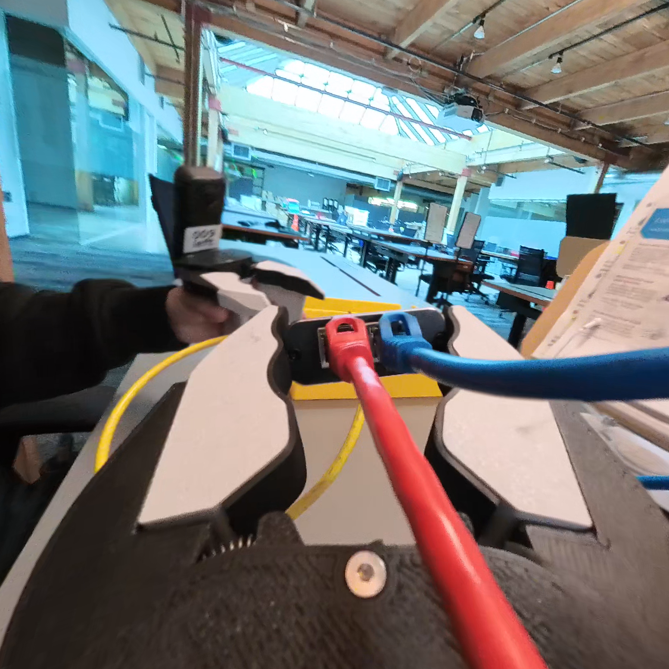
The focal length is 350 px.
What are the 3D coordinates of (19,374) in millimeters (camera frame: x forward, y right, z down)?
(380, -312, 40)

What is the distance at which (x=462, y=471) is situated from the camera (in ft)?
0.218

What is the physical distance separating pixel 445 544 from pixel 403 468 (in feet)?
0.041

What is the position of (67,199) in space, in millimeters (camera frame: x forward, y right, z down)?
(4871, -3433, -1760)

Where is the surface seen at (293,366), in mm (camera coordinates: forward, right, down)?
(115, -13, 11)

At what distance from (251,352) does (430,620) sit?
76 millimetres

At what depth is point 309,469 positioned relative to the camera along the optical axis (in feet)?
1.185

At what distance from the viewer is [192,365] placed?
54.4 centimetres

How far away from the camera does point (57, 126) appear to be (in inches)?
180.85

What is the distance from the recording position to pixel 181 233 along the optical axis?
36.0 cm

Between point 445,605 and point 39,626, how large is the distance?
0.183 ft

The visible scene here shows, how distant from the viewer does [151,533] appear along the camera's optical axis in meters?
0.062

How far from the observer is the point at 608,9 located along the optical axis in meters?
2.990

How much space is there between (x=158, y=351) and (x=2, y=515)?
17.9 cm

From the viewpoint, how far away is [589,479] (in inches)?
2.48

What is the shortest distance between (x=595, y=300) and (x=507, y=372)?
53.3 cm

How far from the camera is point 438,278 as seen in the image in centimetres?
386.3
